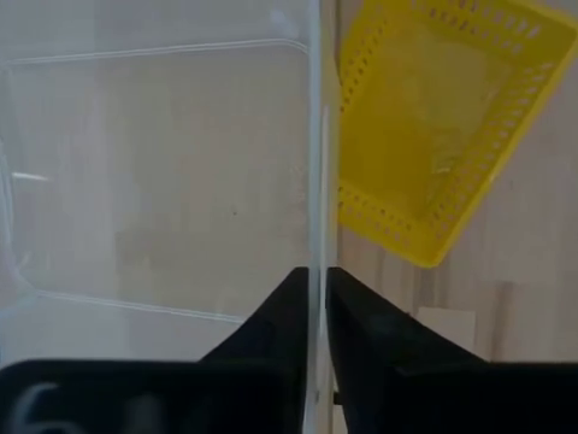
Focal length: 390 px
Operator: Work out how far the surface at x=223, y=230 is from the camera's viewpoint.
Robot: 174 millimeters
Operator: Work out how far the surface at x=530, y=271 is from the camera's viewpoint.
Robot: 276 millimeters
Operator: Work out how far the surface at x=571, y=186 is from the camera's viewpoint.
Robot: 259 millimeters
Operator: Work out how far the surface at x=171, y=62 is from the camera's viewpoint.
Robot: 166 millimeters
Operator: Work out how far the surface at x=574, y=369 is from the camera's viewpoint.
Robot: 36 millimeters
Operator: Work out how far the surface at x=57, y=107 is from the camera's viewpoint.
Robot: 184 millimeters
